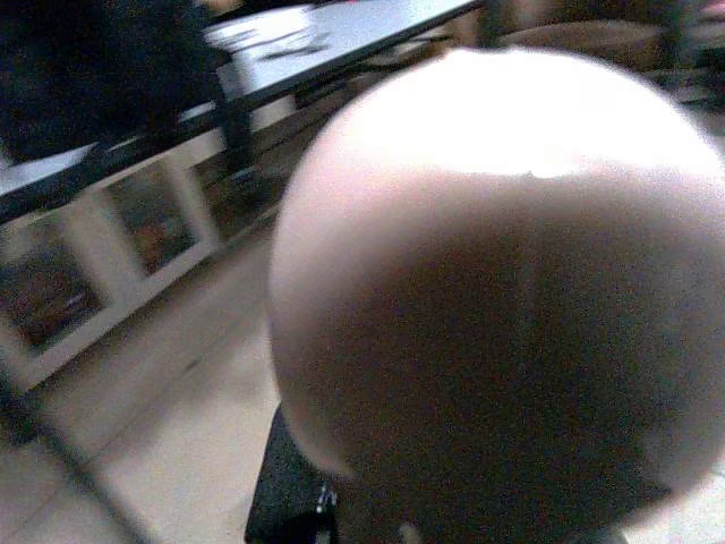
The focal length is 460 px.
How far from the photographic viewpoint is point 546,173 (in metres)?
0.066

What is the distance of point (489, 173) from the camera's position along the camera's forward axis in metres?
0.067

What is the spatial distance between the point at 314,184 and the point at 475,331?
3.9 centimetres

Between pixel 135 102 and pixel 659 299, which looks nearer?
pixel 659 299

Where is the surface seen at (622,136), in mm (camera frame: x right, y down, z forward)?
(40, -21, 71)

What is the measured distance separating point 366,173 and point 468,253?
22 mm

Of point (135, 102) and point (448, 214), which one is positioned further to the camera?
point (135, 102)

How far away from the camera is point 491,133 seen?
0.233ft

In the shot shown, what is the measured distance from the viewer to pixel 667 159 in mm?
70

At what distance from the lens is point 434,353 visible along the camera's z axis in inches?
2.66

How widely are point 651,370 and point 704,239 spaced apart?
0.021m

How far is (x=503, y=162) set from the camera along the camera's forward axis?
6.8 centimetres

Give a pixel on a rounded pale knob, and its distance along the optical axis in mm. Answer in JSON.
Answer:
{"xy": [499, 283], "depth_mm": 64}

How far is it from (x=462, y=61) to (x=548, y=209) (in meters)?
0.039

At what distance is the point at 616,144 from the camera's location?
0.069 m

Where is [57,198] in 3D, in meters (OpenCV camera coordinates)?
(-0.319, -0.075, 0.474)

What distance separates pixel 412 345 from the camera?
0.068 m
